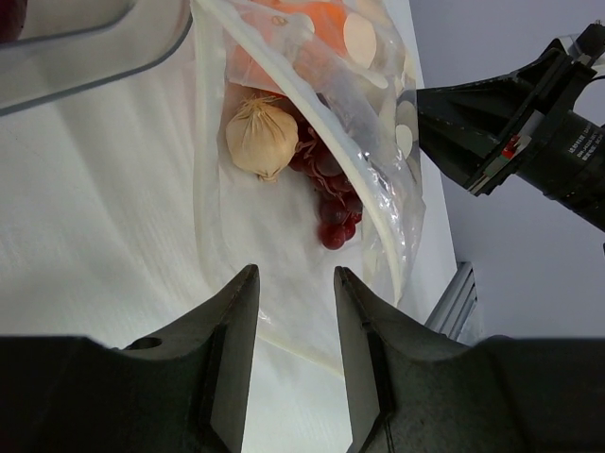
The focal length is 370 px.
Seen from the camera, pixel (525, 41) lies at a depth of 528 mm.
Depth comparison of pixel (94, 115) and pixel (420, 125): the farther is pixel (420, 125).
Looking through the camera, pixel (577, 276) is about 603 mm away.
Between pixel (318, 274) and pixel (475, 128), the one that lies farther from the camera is pixel (318, 274).
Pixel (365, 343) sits 83 mm from the camera.
